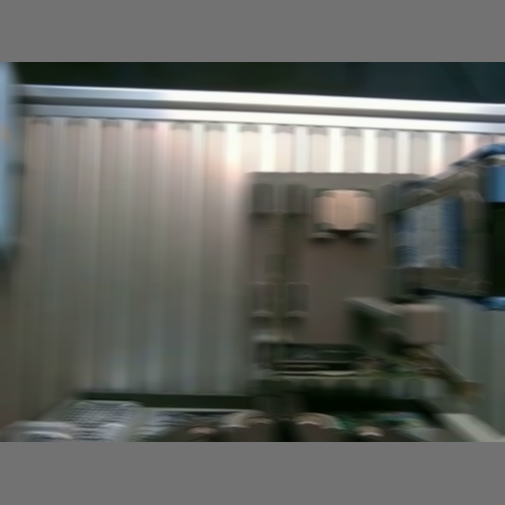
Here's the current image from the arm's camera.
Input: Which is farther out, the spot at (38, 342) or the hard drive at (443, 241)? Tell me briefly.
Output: The spot at (38, 342) is more distant.
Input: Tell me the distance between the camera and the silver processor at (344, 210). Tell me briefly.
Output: Roughly 38.3 centimetres.
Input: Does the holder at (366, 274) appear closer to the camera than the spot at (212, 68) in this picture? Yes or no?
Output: Yes.
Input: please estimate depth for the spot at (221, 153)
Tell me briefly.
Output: Close to 40.7 centimetres.
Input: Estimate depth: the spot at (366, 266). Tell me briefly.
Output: Maybe 39.5 centimetres.
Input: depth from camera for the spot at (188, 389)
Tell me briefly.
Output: 39.3 centimetres.
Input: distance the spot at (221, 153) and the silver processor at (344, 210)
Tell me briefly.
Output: Close to 15.4 centimetres.
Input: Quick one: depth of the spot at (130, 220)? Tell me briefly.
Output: 40.3 centimetres or so.
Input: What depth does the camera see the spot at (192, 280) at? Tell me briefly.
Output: About 40.0 centimetres.
